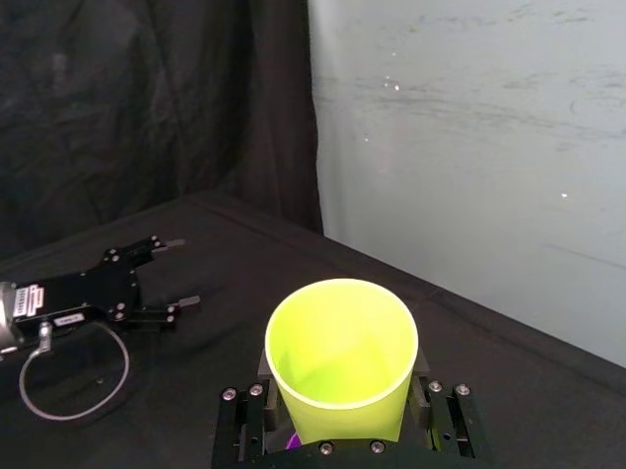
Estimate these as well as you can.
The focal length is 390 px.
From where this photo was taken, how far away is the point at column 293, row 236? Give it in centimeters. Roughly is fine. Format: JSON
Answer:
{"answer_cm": 64}
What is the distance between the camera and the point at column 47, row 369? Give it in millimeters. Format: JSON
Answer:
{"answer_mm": 422}
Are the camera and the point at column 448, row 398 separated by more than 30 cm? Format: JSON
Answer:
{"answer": false}
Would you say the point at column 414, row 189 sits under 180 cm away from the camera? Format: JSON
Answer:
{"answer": true}
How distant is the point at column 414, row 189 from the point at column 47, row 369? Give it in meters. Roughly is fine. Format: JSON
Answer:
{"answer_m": 0.67}
